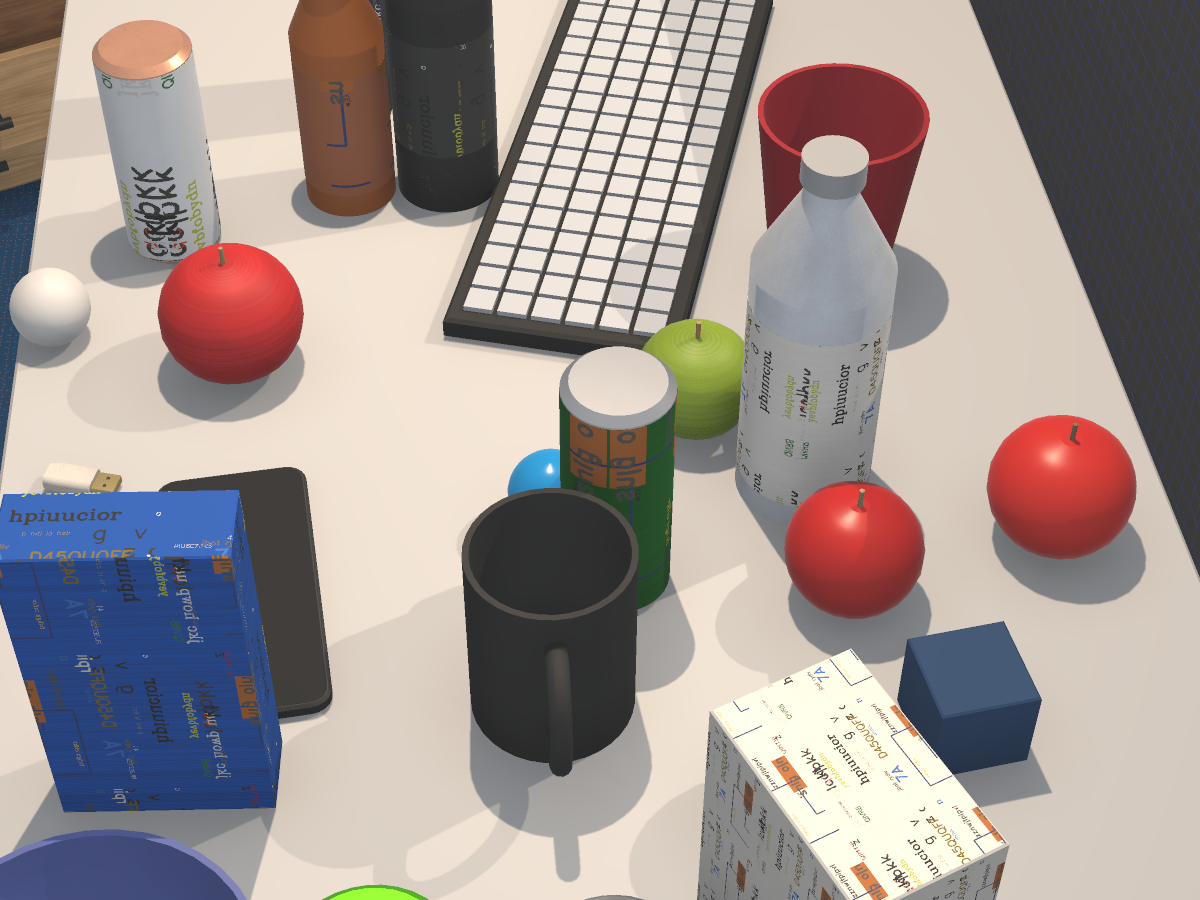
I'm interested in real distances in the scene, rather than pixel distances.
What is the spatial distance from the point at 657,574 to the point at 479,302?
22.4 cm

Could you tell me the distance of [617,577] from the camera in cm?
95.1

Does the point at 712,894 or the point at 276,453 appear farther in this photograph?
the point at 276,453

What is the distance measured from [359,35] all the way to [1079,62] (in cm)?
51.4

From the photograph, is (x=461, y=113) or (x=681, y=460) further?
(x=461, y=113)

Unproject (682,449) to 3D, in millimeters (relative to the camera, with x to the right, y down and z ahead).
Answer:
(43, 0, 1096)

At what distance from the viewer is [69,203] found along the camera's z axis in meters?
1.237

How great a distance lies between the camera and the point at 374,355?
1.146 meters

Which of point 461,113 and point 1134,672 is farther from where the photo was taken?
point 461,113

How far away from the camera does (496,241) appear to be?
118.8 cm

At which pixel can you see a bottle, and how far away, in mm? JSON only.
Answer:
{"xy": [814, 337], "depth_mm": 966}

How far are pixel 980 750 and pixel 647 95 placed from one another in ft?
1.683

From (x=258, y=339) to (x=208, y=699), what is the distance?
0.867ft

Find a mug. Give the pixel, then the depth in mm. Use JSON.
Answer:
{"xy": [551, 653], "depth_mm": 887}

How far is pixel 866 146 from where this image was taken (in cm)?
116.9

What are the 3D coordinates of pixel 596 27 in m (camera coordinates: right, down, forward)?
(-0.002, -0.270, 1.341)

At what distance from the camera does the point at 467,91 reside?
3.859 feet

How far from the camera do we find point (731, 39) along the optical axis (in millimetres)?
1328

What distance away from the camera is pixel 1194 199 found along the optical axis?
47.35 inches
